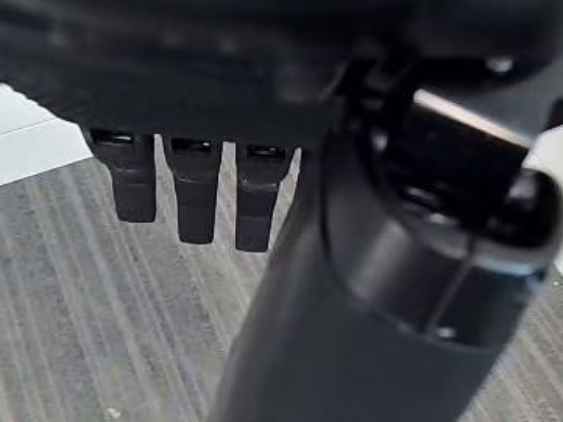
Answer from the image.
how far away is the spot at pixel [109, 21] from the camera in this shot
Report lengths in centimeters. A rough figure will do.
5 cm.
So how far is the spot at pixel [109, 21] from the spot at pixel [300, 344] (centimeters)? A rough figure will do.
4 cm.
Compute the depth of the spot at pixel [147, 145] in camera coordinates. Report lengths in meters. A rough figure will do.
0.11 m.
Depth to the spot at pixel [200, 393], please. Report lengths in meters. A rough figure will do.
0.60 m.
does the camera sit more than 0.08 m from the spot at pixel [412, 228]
Nope.
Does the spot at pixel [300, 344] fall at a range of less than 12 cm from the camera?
Yep.
